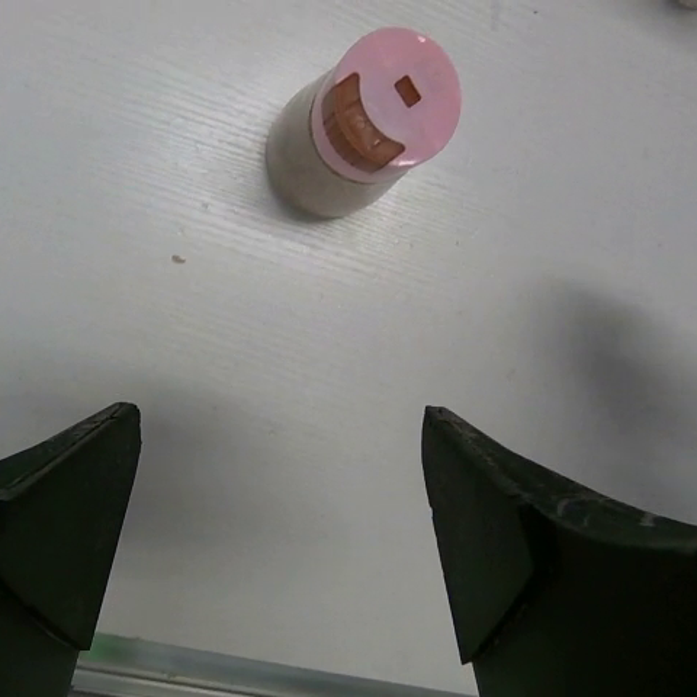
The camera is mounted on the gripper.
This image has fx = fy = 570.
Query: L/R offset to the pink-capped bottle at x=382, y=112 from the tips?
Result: right 0.033 meters
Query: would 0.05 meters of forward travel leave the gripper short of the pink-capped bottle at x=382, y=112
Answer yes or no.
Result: yes
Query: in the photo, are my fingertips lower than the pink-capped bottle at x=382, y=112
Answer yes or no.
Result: yes
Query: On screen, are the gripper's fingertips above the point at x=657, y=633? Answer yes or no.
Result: yes
